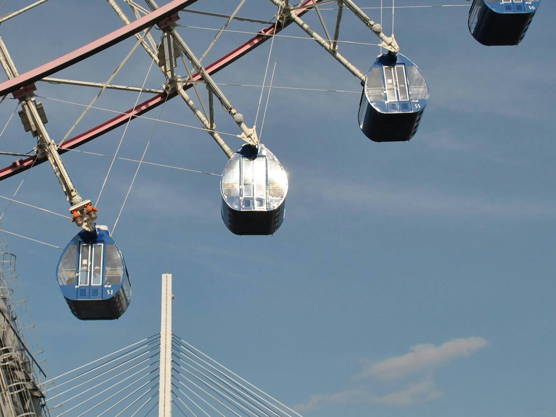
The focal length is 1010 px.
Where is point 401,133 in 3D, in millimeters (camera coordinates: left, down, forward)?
(-2416, -1500, 20216)

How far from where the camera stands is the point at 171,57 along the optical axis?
64.6 feet

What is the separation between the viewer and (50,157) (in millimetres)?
19345

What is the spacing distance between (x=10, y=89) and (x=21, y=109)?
564mm

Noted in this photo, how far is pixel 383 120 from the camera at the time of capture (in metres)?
19.8

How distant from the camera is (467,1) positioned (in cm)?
2209

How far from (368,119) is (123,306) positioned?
19.9 feet

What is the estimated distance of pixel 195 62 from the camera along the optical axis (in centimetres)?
1916

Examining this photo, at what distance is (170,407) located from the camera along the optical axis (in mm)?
35872

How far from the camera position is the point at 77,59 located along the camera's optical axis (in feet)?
60.6

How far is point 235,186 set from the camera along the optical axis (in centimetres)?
1874

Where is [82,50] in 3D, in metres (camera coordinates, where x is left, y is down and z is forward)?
(3.63, -2.94, 18.41)

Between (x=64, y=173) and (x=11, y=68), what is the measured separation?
250 cm

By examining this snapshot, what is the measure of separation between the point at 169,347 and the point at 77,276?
1823cm

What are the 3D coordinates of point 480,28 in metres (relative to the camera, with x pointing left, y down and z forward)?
(-4.25, -3.81, 21.65)

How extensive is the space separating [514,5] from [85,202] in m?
9.72

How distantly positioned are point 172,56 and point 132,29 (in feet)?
4.86

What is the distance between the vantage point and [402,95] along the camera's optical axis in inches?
782
